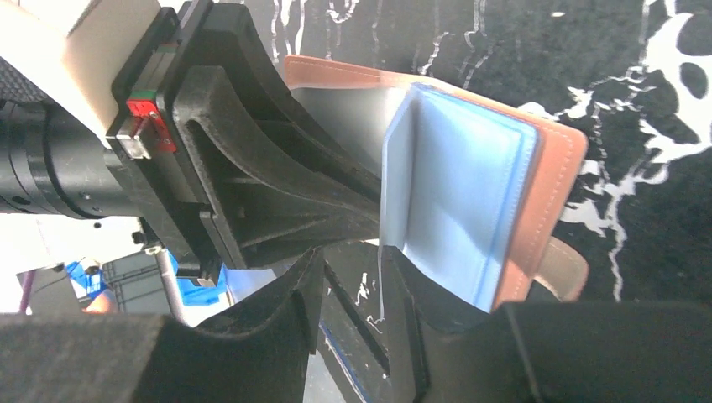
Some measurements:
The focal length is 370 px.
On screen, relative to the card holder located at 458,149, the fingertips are lower.
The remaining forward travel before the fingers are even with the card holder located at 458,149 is 3.2 centimeters.
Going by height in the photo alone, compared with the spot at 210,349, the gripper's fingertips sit higher.
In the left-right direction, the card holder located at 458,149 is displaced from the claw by 4.5 centimeters to the right.
